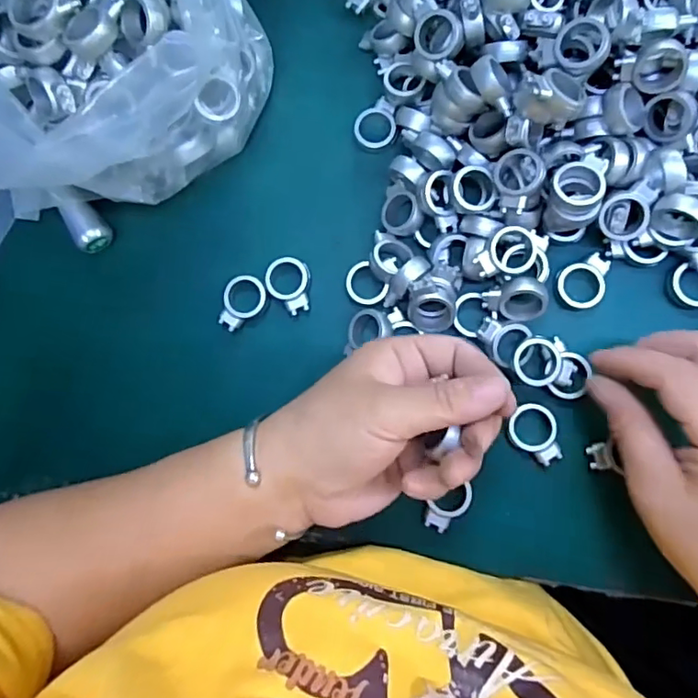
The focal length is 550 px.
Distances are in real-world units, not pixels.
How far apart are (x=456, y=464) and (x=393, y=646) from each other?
0.072 meters

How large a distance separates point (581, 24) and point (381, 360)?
0.641 ft

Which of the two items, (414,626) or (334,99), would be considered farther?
(334,99)

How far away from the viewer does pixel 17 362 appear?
1.193 ft

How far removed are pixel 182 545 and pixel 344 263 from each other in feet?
0.557

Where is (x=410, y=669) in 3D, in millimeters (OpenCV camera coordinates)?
(23, 115, 220)

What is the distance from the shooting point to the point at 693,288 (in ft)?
0.979

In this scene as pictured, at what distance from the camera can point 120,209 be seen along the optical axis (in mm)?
346

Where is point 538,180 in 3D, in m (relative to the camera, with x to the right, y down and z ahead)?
(0.098, -0.088, 0.274)

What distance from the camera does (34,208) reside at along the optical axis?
33.6 cm

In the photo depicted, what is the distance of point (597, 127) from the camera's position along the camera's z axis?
11.03 inches

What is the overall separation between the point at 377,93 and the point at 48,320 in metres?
0.252

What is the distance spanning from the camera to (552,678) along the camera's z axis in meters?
0.226

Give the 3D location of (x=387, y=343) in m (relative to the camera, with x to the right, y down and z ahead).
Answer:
(0.018, -0.004, 0.265)

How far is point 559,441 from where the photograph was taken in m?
0.313

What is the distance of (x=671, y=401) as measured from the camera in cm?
23.6

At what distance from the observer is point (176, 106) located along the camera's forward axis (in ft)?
0.920

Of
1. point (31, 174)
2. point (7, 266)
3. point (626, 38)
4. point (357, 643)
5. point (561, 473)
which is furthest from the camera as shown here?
point (7, 266)

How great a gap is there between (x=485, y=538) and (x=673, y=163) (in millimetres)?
222

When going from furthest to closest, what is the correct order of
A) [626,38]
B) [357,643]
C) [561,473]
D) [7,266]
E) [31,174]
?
1. [7,266]
2. [561,473]
3. [31,174]
4. [626,38]
5. [357,643]

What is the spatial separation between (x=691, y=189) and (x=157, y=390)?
0.324 m

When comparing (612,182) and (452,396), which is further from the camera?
(612,182)

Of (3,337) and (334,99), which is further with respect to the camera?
(3,337)
